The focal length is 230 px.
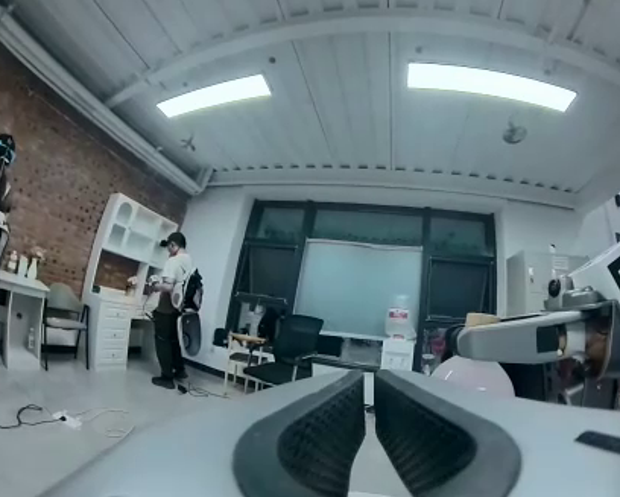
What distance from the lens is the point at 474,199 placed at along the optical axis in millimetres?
2357

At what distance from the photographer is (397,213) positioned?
2.967 m

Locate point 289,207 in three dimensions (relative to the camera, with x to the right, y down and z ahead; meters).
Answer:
(-0.317, -0.619, 3.523)

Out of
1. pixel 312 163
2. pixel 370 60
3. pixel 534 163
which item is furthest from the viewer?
pixel 312 163

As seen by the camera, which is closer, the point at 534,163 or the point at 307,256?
the point at 534,163

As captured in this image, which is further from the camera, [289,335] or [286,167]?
[286,167]

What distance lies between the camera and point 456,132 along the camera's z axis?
1.830 meters

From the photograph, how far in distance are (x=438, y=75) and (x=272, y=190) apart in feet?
8.552

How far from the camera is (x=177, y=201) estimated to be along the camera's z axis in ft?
11.571

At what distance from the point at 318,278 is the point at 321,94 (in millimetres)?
2116

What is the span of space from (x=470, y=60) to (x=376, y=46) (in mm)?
696

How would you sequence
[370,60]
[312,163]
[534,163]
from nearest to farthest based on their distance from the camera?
1. [370,60]
2. [534,163]
3. [312,163]

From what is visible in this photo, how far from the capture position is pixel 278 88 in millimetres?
1936

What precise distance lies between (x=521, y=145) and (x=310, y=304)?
121.43 inches

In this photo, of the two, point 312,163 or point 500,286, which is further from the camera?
point 312,163

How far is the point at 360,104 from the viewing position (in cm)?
189.3

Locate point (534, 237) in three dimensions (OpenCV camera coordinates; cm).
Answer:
(269.5, -16.9, 197.6)

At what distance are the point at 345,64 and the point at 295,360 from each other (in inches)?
95.51

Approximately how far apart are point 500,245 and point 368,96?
2.289 m

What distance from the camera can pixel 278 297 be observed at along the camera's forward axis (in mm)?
3142

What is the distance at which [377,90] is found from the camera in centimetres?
169.6

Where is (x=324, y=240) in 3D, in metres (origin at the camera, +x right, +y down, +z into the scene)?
(0.192, -0.105, 3.159)

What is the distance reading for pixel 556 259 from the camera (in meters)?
1.469
